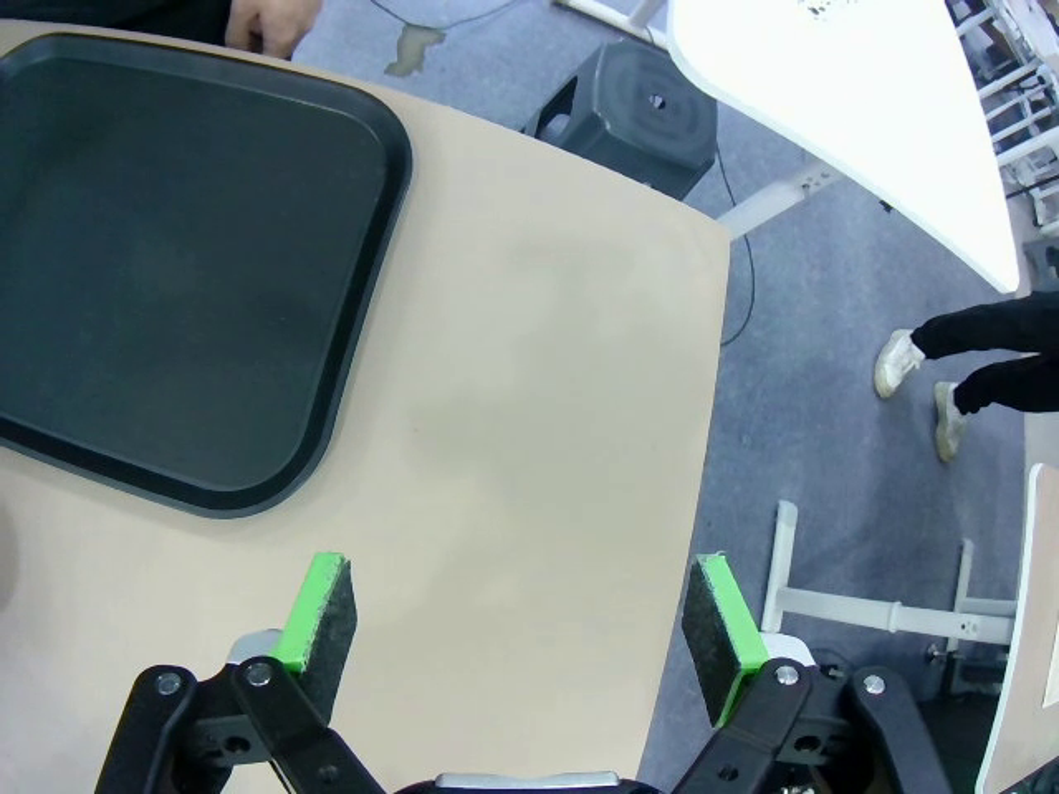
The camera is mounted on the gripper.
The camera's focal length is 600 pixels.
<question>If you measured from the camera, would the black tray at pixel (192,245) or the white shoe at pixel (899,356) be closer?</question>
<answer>the black tray</answer>
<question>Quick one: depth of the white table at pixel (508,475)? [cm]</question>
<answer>about 34.7 cm</answer>
